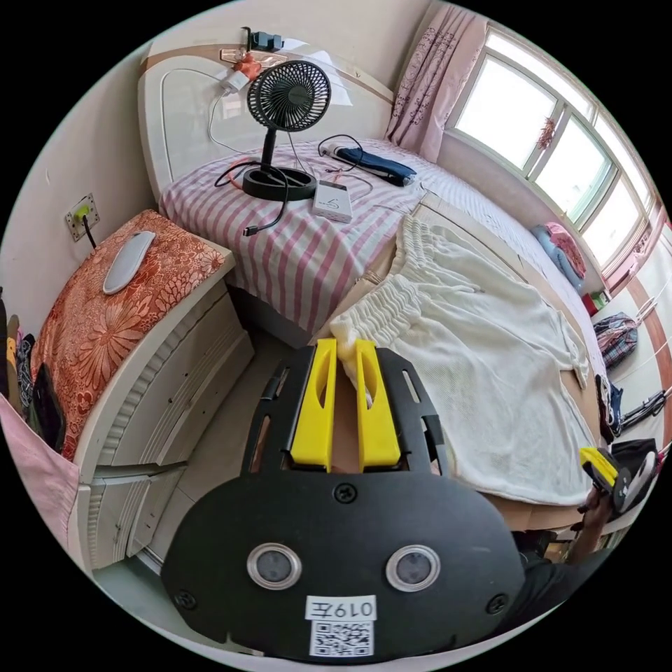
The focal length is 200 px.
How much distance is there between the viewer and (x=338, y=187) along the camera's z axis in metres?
0.442

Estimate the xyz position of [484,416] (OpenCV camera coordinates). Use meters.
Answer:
(0.216, 0.112, 0.236)

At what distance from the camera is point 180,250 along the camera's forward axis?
27.8cm

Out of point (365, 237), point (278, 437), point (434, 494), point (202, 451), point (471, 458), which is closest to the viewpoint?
point (434, 494)

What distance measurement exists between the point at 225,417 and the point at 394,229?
900 mm

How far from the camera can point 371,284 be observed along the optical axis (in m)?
0.306

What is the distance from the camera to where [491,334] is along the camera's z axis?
11.67 inches

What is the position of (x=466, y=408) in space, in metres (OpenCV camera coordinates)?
(0.177, 0.095, 0.235)

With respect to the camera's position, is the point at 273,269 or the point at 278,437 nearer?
the point at 278,437

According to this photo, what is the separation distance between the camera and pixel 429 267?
1.056ft

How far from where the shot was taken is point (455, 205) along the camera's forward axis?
29.91 inches

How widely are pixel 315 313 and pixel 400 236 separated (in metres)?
0.247

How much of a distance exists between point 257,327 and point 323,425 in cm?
87.7

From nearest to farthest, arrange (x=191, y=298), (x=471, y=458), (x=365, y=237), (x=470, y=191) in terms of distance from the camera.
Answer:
1. (x=471, y=458)
2. (x=191, y=298)
3. (x=365, y=237)
4. (x=470, y=191)

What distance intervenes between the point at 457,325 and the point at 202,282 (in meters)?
0.450

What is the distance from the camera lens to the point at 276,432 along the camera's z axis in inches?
2.66

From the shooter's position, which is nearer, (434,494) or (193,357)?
(434,494)

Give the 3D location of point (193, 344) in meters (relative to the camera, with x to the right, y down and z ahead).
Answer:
(-0.358, 0.009, 0.402)

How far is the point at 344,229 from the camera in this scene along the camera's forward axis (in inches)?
14.47

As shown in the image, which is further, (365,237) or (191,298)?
(365,237)

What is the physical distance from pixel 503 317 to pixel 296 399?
0.456m

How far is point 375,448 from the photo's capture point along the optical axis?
0.211 feet

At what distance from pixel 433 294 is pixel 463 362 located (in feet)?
0.408
